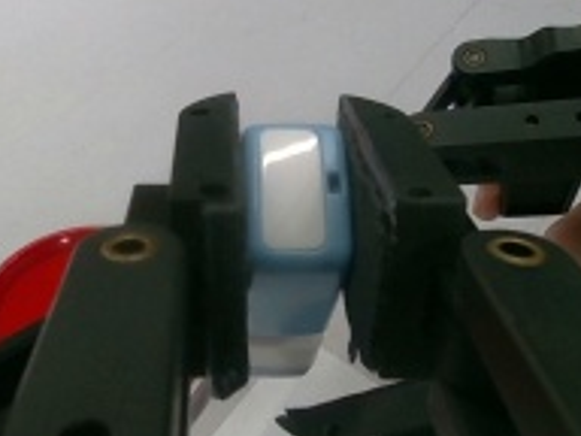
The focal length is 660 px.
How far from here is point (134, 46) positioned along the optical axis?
0.33m

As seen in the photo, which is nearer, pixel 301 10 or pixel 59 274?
pixel 59 274

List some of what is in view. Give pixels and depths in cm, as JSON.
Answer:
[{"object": "small blue-and-white stamp-like block", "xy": [295, 240], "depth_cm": 9.8}]

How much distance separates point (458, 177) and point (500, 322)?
3.68 inches

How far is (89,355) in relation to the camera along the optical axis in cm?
6.1

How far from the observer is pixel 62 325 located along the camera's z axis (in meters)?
0.06

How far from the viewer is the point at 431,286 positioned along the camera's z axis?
0.09m

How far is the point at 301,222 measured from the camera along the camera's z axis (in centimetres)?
10.0

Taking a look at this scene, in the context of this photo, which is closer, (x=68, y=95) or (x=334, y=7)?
(x=68, y=95)

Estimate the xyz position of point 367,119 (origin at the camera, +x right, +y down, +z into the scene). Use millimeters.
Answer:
(12, -16, 106)

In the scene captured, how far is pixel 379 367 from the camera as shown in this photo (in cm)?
9.4

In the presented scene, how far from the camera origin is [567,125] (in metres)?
0.15

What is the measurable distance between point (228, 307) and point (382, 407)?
0.184 feet

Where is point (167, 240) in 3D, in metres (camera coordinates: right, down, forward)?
(-0.015, 0.003, 0.080)

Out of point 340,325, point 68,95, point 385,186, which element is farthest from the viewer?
point 68,95

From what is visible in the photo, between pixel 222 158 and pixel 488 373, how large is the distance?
0.150 feet

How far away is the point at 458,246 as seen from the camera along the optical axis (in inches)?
3.40

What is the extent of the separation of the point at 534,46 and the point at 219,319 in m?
0.11
